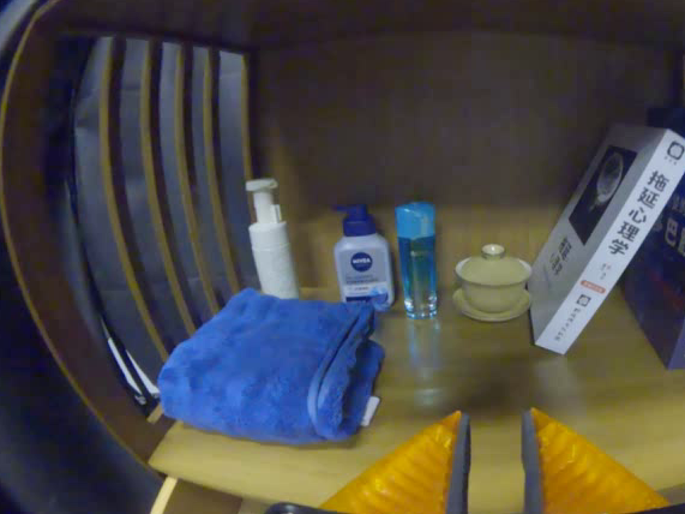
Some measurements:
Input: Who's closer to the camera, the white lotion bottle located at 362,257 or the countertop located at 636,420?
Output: It looks like the countertop is nearer.
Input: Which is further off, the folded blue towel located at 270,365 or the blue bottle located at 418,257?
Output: The farther one is the blue bottle.
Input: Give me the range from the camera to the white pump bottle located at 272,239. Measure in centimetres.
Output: It's 42.2 cm away.
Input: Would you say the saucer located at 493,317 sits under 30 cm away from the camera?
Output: No
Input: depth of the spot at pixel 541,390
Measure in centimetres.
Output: About 27.3 cm from the camera.
